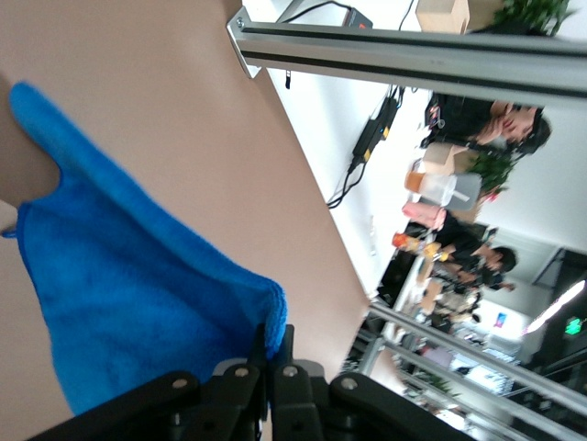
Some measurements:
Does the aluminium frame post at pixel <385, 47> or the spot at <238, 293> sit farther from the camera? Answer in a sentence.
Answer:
From the camera's viewpoint, the farther of the aluminium frame post at pixel <385, 47> and the spot at <238, 293> is the aluminium frame post at pixel <385, 47>.
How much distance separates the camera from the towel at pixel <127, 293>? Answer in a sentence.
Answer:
The depth of the towel at pixel <127, 293> is 19.6 cm.
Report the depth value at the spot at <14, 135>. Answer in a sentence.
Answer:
Along the camera's viewing axis, the spot at <14, 135> is 28.9 cm out.
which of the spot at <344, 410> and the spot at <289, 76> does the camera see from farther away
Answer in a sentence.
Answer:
Between the spot at <344, 410> and the spot at <289, 76>, the more distant from the lens is the spot at <289, 76>.
